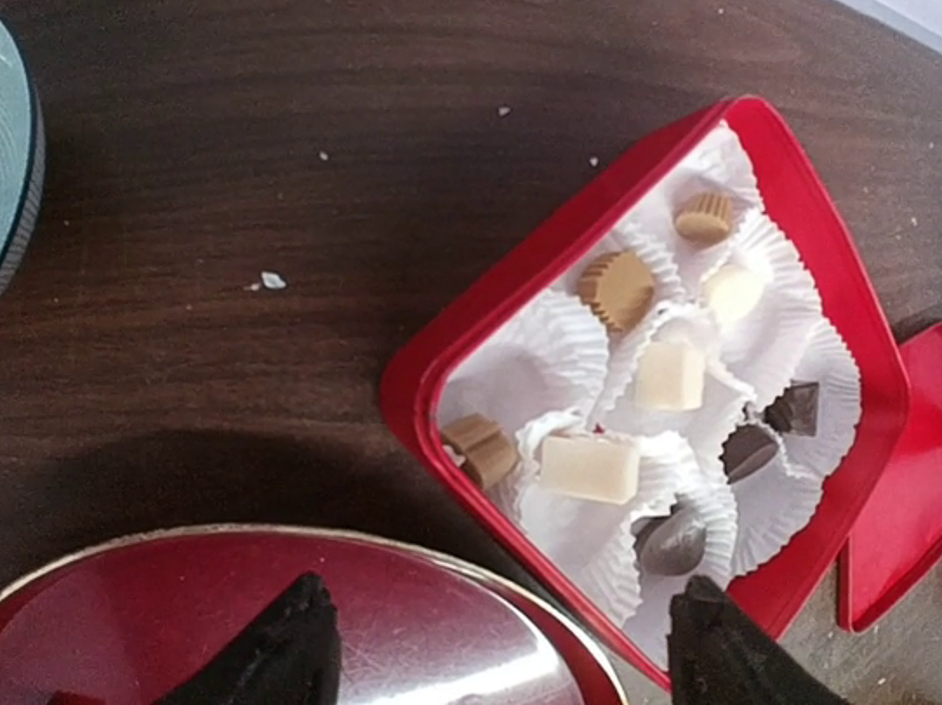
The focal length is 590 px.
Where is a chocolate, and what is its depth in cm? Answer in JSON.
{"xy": [619, 289], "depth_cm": 21.5}
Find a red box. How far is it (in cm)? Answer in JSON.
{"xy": [451, 365], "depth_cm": 15.0}
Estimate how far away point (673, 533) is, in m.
0.222
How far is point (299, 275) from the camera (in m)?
0.193
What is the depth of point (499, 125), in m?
0.225
